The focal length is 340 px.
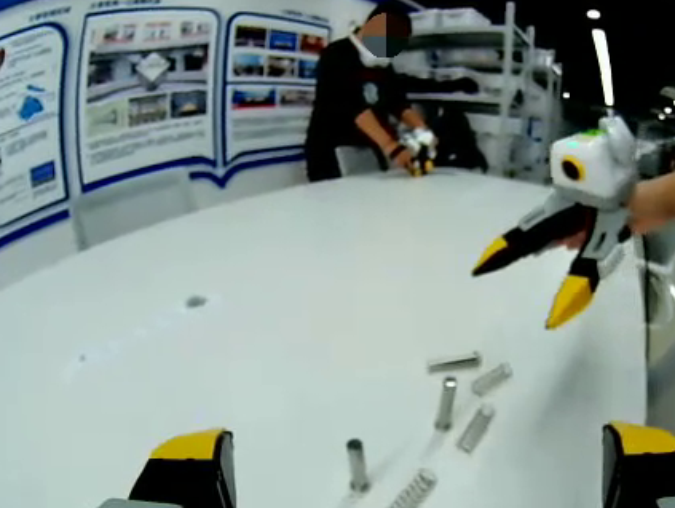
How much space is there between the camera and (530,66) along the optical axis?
7.533ft

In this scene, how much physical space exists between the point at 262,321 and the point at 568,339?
0.418m

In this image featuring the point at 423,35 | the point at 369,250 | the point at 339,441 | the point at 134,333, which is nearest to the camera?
the point at 339,441

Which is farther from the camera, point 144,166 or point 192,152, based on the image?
point 192,152

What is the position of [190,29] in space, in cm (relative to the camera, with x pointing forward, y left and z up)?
(172.4, 105.8, 145.3)

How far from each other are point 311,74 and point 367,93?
4.428 ft

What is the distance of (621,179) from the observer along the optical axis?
0.703 feet

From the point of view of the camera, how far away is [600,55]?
10.419 ft

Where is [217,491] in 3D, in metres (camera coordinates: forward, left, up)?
(0.069, 0.035, -0.060)

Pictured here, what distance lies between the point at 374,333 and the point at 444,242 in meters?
0.374

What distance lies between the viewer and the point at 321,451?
0.842 ft

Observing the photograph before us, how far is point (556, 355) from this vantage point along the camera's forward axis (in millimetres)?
336

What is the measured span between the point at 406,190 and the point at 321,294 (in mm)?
812

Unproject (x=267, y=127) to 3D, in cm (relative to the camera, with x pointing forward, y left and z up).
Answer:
(244.3, 57.1, 96.3)

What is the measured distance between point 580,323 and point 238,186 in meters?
2.393

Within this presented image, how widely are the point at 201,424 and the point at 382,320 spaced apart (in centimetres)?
26.5

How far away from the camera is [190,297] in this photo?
0.523 metres

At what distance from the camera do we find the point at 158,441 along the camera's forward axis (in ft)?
0.853

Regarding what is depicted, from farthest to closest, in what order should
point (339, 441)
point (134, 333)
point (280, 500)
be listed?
point (134, 333)
point (339, 441)
point (280, 500)

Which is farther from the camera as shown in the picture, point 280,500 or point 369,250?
point 369,250

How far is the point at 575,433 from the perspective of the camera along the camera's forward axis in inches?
8.89

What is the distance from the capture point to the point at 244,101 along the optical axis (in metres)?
2.234

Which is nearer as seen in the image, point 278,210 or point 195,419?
point 195,419
